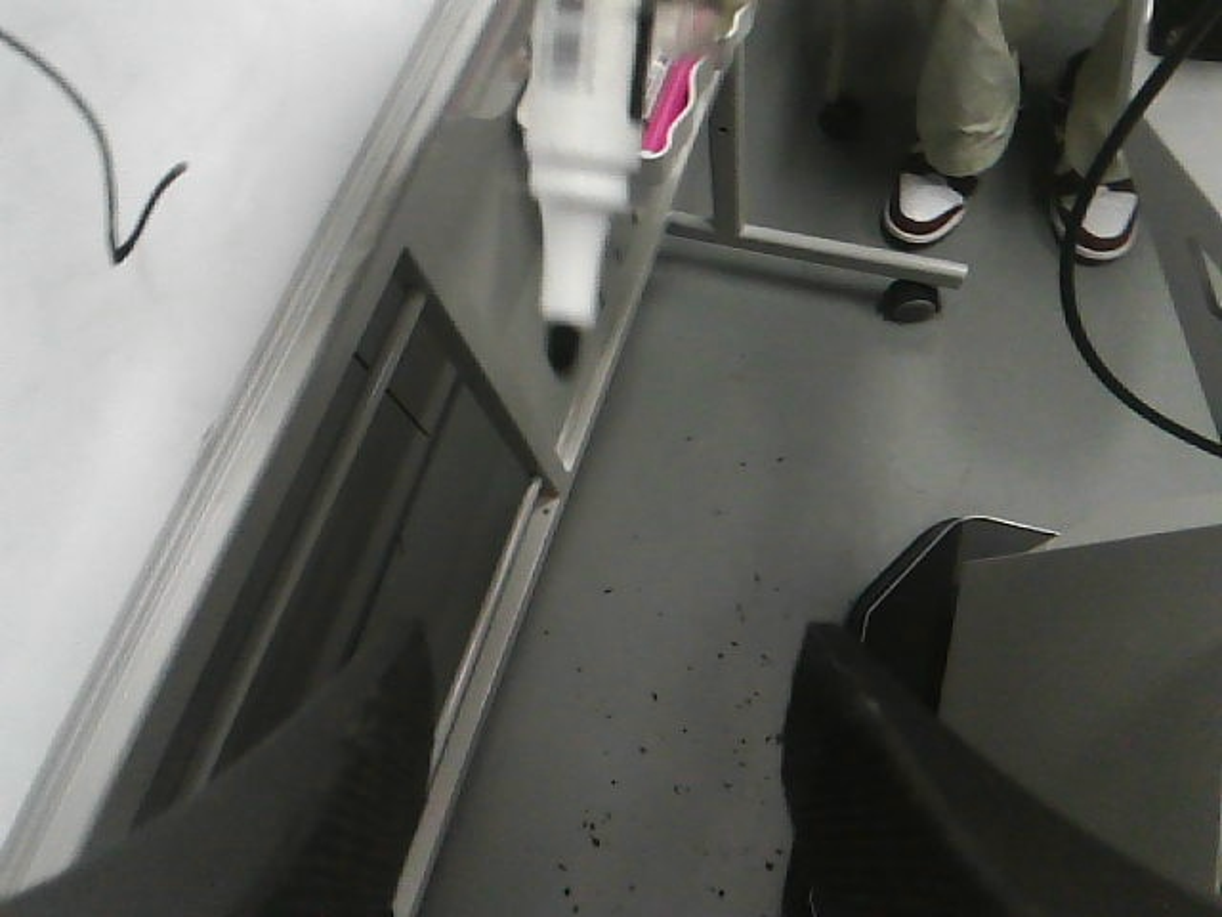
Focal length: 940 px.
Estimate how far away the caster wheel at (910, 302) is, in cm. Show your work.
True size ≈ 6.9 cm
Endpoints: (881, 302), (940, 302)
Size in the image = 940 - 881 = 59 px
Distance from the camera = focal length * true size / size in the image = 940 * 6.9 / 59 = 109.9 cm
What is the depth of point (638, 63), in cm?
11.2
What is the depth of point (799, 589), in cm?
106.2
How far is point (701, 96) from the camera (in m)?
0.534
